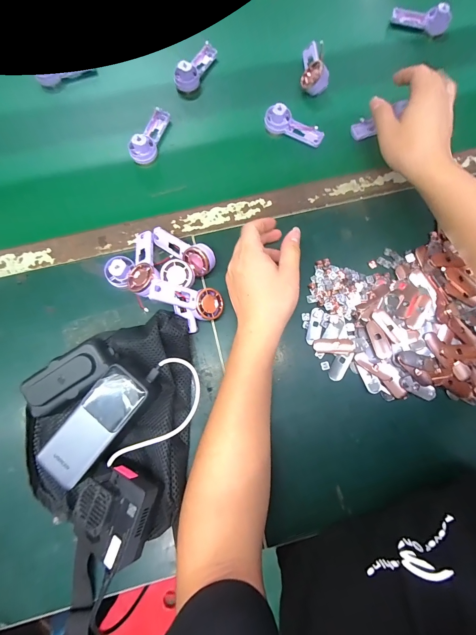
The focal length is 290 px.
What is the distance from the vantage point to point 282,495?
0.352 metres

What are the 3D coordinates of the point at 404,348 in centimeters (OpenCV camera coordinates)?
(21.6, 4.1, 37.7)

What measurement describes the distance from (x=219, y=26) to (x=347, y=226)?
1.451ft

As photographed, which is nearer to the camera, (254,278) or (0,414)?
(254,278)

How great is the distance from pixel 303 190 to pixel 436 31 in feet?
1.220

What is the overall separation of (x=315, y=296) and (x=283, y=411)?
158 millimetres

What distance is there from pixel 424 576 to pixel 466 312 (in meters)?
0.313

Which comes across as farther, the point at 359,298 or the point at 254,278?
the point at 359,298

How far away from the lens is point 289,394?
1.242 ft

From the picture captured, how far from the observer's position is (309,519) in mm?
344

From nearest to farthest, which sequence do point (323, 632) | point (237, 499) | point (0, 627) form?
point (323, 632)
point (237, 499)
point (0, 627)

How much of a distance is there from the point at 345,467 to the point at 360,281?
23.9 cm

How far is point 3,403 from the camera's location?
36.8cm

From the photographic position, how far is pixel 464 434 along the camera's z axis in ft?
1.212

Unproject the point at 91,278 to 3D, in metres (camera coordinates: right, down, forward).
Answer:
(-0.202, -0.054, 0.402)

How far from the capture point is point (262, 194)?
0.424 meters

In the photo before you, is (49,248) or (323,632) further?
(49,248)

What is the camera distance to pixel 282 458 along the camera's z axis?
36.4 cm

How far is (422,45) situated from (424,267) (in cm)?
41.4

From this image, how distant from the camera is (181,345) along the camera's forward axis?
35.4 cm

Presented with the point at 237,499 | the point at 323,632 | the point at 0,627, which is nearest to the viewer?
the point at 323,632

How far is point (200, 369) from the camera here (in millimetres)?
374

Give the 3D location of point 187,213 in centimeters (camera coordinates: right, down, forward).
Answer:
(-7.3, -15.0, 42.0)
